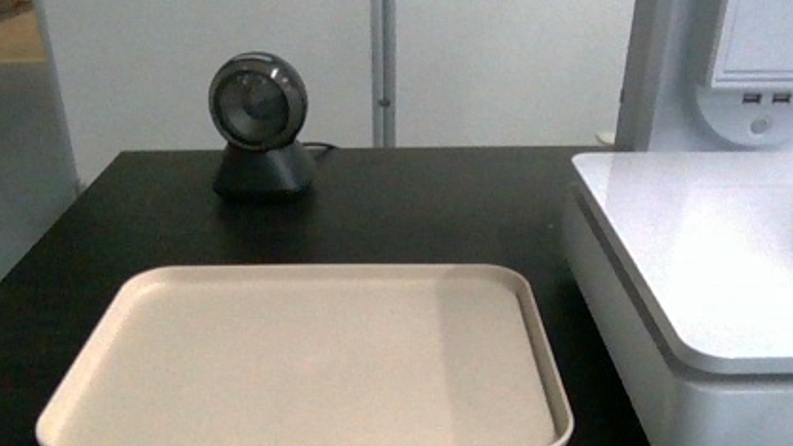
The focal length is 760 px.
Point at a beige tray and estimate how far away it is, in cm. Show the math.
Pixel: (213, 365)
Edge pixels: (73, 365), (554, 365)
Size in pixels = 554 − 73 = 481 px
True size ≈ 30.1 cm
Distance from the camera = focal length × true size / size in pixels = 760 × 30.1 / 481 = 47.6 cm
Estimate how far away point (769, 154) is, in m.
0.574
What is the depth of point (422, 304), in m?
0.554
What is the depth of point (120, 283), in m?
0.598
